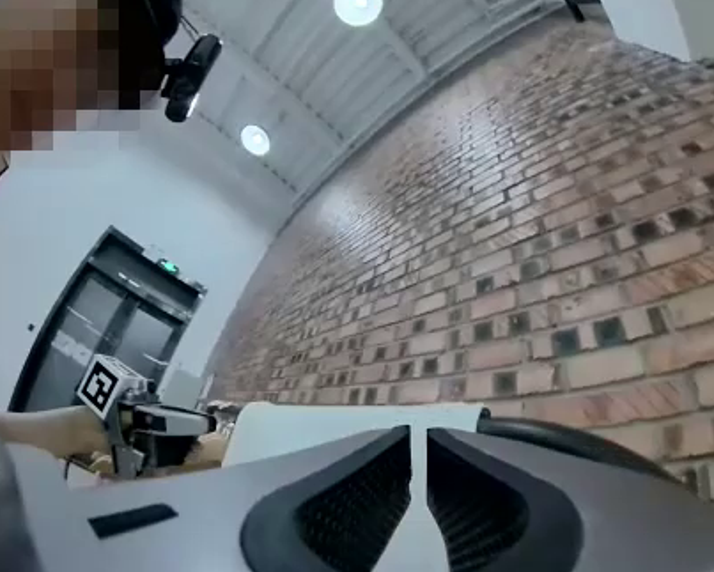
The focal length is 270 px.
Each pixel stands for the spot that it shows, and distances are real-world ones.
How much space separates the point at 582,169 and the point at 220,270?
5.19 metres

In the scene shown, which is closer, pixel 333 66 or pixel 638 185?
pixel 638 185

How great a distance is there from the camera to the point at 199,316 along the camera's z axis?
425.2 centimetres

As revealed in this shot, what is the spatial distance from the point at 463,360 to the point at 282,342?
3.859 ft

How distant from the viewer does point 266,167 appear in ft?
19.03

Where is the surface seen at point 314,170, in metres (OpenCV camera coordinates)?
(-0.944, -2.417, 5.493)

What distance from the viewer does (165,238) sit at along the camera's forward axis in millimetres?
4336

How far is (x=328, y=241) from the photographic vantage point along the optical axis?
1887 millimetres

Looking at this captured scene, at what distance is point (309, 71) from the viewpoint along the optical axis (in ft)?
12.76

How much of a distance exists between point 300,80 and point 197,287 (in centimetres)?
390.6

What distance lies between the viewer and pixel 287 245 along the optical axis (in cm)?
341.1

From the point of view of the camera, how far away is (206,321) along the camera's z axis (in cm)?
428.5

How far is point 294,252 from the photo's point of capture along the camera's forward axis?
270.9cm

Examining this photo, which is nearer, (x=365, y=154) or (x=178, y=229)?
(x=365, y=154)

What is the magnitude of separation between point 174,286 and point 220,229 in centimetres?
136.9

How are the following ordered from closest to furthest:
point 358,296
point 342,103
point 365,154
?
1. point 358,296
2. point 365,154
3. point 342,103

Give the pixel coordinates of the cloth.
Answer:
(319, 420)

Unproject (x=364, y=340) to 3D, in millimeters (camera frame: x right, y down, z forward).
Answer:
(20, 176, 848)
